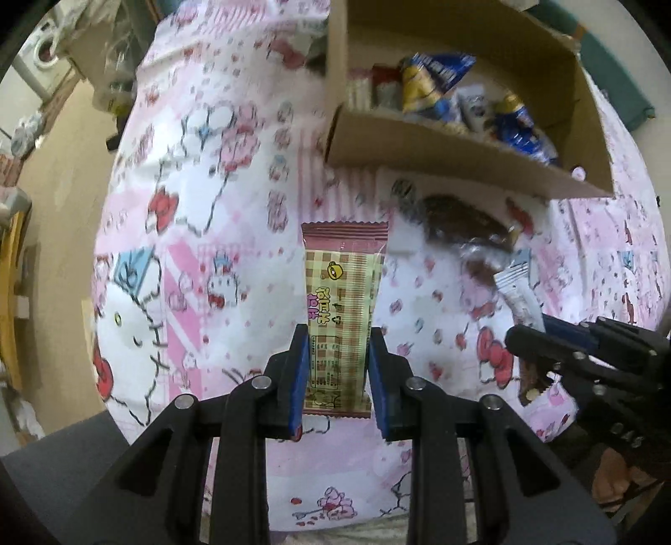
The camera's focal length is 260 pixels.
From the viewpoint of this shot, is the yellow-and-brown checked snack bar under 50 millimeters away? (yes/no) No.
Depth estimate for the pink Hello Kitty bedspread at (201, 235), please. Tell me briefly. The camera is 163 millimeters from the pink Hello Kitty bedspread at (201, 235).
